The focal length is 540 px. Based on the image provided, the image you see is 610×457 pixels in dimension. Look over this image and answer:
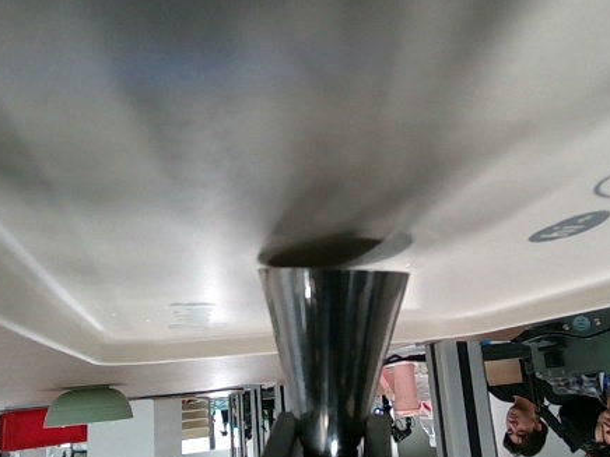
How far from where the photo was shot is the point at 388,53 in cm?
6.1

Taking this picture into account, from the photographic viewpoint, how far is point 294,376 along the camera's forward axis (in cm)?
13.3

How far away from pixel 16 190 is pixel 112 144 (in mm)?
24

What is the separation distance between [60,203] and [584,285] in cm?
21.7

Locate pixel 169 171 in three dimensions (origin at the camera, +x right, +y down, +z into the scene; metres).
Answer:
(-0.021, -0.009, 0.088)

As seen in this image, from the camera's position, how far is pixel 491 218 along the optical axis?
0.13 meters

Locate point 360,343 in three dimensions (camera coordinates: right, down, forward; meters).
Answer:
(0.013, 0.027, 0.125)

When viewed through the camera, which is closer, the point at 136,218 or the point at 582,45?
the point at 582,45

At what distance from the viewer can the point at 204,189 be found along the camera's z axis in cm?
9.7

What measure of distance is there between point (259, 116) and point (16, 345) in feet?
1.05

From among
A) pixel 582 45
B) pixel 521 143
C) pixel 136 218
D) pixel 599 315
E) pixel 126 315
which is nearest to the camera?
pixel 582 45

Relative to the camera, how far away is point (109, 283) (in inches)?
6.34

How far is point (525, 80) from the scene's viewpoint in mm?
68

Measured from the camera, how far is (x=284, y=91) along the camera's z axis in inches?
2.65

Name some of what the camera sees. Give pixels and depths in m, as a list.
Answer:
- cup [332, 326]: 0.124 m
- tray [332, 87]: 0.067 m

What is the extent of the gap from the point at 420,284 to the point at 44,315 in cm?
12.6

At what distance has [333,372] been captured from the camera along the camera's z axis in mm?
126

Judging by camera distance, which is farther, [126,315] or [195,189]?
[126,315]
